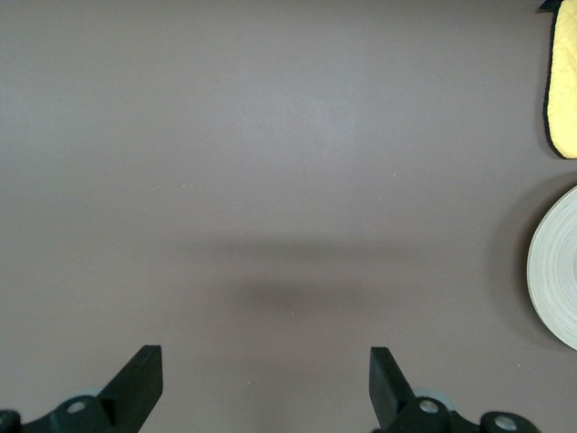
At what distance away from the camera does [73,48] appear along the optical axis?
560 mm

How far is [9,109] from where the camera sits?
57.9 centimetres

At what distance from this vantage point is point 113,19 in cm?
55.1

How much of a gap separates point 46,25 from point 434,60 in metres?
0.605

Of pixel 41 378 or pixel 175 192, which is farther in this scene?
pixel 41 378

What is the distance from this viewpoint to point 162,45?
0.551m

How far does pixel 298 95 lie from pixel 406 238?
0.284 m

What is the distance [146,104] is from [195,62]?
4.07 inches

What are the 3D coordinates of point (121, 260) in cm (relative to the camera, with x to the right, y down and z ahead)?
(-28.5, 7.5, 60.1)

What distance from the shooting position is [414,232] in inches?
22.17

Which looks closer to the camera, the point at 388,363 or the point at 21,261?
the point at 388,363

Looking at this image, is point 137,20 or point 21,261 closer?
point 137,20

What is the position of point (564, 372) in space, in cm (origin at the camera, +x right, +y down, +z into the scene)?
(45.7, 25.8, 57.6)

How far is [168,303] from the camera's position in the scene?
1.986ft

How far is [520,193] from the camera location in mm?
545

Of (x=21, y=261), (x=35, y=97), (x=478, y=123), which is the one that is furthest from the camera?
(x=21, y=261)

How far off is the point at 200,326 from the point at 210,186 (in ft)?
0.796

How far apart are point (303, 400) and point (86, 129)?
587 millimetres

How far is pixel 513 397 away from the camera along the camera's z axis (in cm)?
58.5

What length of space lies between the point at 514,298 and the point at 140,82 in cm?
69.4

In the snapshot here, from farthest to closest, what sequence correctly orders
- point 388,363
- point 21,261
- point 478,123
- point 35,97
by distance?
1. point 21,261
2. point 35,97
3. point 478,123
4. point 388,363

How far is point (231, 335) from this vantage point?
1.987ft

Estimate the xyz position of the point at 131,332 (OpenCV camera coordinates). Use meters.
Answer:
(-0.276, 0.204, 0.617)
